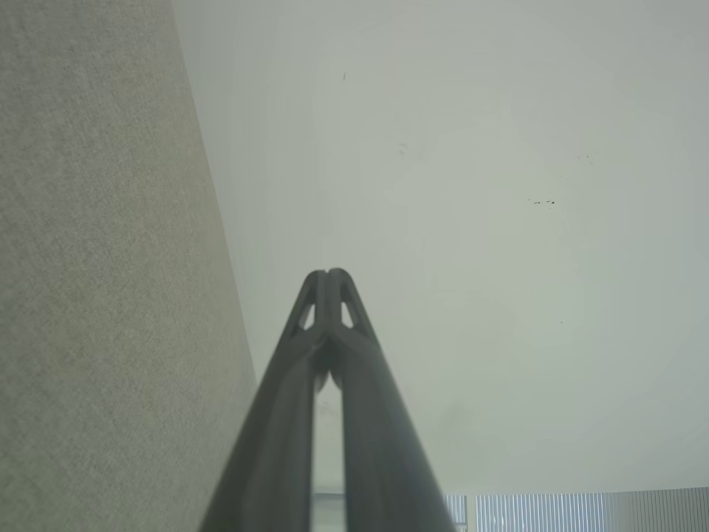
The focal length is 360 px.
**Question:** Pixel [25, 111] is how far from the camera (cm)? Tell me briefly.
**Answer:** Pixel [25, 111] lies at roughly 14.8 centimeters from the camera.

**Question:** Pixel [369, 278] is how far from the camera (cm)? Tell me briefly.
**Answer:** Pixel [369, 278] lies at roughly 72.8 centimeters from the camera.

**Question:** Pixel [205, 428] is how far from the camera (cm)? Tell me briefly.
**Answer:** Pixel [205, 428] lies at roughly 34.4 centimeters from the camera.

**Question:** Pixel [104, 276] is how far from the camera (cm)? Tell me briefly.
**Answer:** Pixel [104, 276] lies at roughly 20.2 centimeters from the camera.

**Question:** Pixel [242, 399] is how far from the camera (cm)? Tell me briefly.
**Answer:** Pixel [242, 399] lies at roughly 46.3 centimeters from the camera.

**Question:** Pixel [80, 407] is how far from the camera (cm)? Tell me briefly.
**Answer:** Pixel [80, 407] lies at roughly 18.6 centimeters from the camera.

